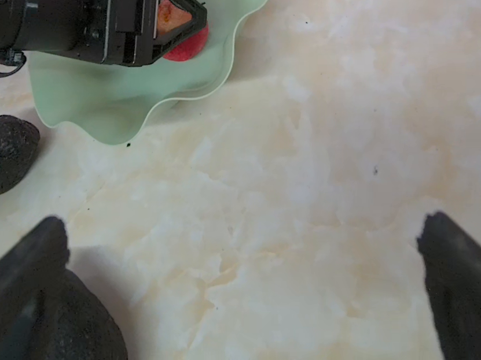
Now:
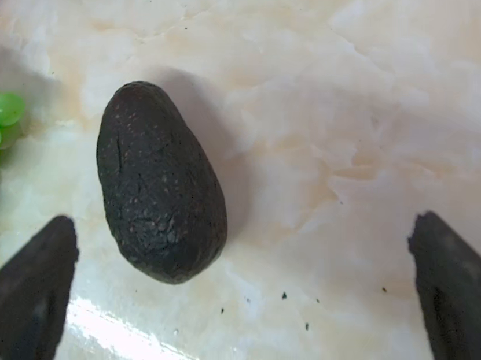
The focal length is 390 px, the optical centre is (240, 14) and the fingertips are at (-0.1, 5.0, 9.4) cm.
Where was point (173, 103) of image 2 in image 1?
[77, 277]
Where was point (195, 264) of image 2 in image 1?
out of view
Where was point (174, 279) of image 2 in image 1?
out of view
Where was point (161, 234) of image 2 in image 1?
out of view
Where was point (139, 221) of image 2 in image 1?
out of view
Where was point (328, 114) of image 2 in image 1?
[198, 237]
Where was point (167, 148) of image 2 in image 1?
[65, 316]
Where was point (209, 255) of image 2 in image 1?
out of view
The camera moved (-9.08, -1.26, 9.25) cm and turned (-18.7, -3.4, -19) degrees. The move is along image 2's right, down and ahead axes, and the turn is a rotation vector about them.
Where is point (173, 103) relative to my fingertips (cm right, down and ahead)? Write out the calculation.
In image 1: (77, 277)
Lens distortion: small
Corrected for the turn = (77, 277) rotated by (18.7, 3.4, 19) degrees = (75, 68)
Parallax in x = 75 − 173 = -98 px
Pixels from centre = 75 − 240 = -165 px
Depth = (focal length × move right − pixels from centre × move ahead) ÷ parallax = (390 × (-9.08) − (-165) × 9.25) ÷ (-98) = (-3541.2 − (-1526.25)) ÷ (-98) = -2014.95 ÷ (-98) = 20.6 cm
Right of the camera ≈ -3.5 cm
Down from the camera ≈ 4.4 cm
From the fingertips = (right, down, depth) − fingertips = (-3.5, 4.4, 20.6) − (-0.1, 5.0, 9.4) = (-3.4, -0.6, 11.2) cm
Would closing now pinch that exact spot? no
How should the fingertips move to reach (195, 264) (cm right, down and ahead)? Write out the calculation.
In image 1: out of view, so can't triangulate
Estimated depth ≈ 16.7 cm
Right of the camera ≈ -1.9 cm
Down from the camera ≈ 10.1 cm
From the fingertips = (right, down, depth) − fingertips = (-1.9, 10.1, 16.7) − (-0.1, 5.0, 9.4) = (-1.8, 5.1, 7.3) cm
Would closing now pinch that exact spot? no
